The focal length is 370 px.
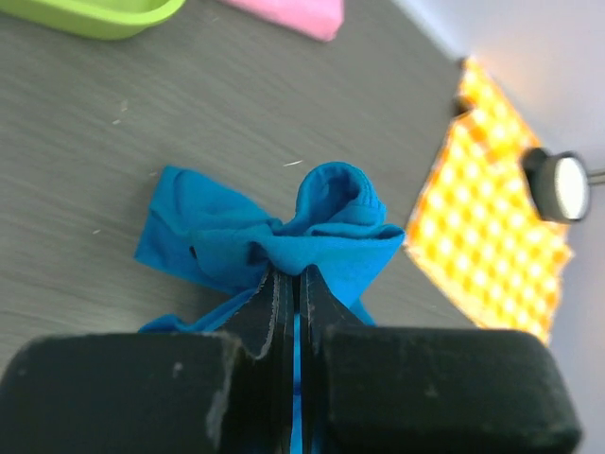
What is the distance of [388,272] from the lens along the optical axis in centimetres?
50.9

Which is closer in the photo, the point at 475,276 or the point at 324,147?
the point at 324,147

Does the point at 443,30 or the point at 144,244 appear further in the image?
the point at 443,30

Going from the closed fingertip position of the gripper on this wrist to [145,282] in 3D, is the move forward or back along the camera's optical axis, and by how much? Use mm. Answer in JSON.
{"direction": "forward", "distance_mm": 190}

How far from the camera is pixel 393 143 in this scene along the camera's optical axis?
0.534m

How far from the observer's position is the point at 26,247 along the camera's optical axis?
0.293 metres

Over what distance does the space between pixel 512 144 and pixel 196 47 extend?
0.608 m

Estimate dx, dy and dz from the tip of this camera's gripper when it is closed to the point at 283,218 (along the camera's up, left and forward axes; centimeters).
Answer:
(3.0, 2.0, 27.5)

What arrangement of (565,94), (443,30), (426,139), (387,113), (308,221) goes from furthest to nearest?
(565,94) > (443,30) > (426,139) > (387,113) > (308,221)

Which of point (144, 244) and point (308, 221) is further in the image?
point (144, 244)

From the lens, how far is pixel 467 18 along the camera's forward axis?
591 mm

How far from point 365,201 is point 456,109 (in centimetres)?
57.5

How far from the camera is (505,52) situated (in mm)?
627

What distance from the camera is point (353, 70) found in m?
0.501

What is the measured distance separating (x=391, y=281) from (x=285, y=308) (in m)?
0.435

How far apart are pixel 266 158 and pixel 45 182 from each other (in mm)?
210

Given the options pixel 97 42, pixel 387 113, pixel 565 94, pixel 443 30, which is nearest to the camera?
pixel 97 42

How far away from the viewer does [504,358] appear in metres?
0.033

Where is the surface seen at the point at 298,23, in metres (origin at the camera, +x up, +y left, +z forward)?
(0.241, 0.006, 0.432)

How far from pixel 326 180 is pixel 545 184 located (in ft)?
2.284

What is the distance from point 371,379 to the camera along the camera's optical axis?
32mm

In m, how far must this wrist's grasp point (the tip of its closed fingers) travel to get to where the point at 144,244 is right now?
0.236

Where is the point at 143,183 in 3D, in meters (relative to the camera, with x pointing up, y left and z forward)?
(0.042, 0.149, 0.345)

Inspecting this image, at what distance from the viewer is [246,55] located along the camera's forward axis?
414 mm

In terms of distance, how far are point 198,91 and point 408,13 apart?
15.35 inches

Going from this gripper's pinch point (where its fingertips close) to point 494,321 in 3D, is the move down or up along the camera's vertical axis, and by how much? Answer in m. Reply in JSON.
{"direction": "down", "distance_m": 0.140}

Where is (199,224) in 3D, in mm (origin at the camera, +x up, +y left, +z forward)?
(4, 94, 339)
